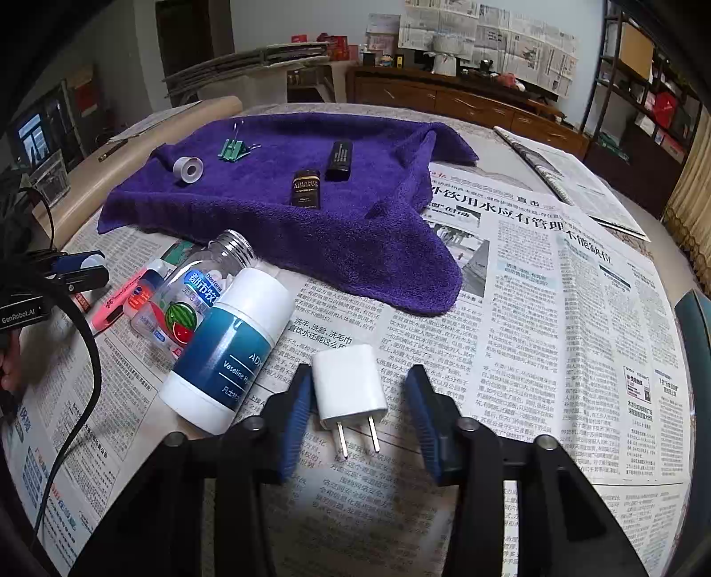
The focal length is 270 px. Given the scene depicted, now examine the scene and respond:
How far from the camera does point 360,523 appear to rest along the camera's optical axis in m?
0.09

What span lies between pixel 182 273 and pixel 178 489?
0.11 metres

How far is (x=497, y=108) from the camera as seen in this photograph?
1.35m

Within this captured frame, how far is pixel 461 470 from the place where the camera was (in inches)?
2.41

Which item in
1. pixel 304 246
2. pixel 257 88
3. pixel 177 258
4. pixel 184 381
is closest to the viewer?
pixel 184 381

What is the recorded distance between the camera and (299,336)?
14.2 cm

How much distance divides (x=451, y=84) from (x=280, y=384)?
210.7 centimetres

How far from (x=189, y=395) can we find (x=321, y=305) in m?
0.09

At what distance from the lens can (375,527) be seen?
0.09 metres

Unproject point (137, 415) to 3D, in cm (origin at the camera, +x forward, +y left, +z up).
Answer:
(10.8, 12.7, -6.4)

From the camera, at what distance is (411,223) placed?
0.14 metres

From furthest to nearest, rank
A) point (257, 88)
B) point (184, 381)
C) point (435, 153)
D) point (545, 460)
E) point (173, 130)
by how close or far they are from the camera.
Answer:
point (257, 88) > point (173, 130) > point (435, 153) > point (184, 381) > point (545, 460)

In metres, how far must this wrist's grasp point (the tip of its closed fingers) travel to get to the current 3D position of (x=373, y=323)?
0.03

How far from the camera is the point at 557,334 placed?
140 millimetres

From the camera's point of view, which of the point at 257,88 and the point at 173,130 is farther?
the point at 257,88

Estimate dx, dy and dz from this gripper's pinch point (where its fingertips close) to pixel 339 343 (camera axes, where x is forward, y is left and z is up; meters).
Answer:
(0.011, 0.012, 0.016)

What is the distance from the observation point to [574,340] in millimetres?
135

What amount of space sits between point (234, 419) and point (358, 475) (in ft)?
0.21

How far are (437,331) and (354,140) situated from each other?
0.833 feet

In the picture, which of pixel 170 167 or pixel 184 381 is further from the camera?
pixel 170 167

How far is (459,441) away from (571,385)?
10.5 centimetres

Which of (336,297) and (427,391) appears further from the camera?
(336,297)

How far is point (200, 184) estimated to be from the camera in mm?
241

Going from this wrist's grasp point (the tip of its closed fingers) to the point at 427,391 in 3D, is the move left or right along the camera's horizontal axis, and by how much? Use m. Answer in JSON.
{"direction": "right", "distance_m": 0.024}

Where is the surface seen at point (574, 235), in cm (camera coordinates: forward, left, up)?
(19.7, -20.4, 6.5)

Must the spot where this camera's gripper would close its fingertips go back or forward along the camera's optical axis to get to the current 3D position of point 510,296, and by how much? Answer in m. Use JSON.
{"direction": "forward", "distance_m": 0.029}

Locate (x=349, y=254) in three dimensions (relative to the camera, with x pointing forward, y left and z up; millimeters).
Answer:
(147, 6, 26)
